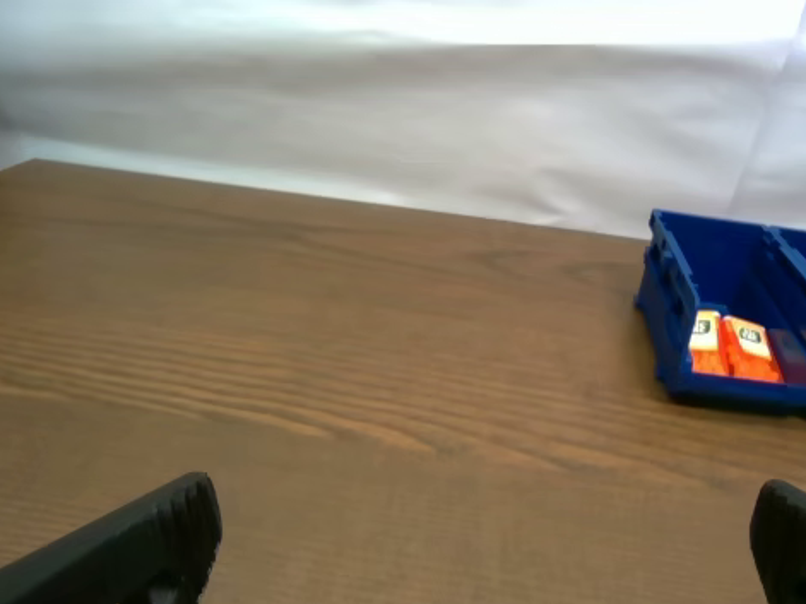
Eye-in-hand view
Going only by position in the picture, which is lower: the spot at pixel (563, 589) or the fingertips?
the spot at pixel (563, 589)
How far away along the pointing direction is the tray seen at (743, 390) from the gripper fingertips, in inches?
9.6 inches
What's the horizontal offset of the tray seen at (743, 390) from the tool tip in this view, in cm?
16.4 centimeters to the right
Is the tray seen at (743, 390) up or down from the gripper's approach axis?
down
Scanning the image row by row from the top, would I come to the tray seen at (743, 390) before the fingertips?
yes
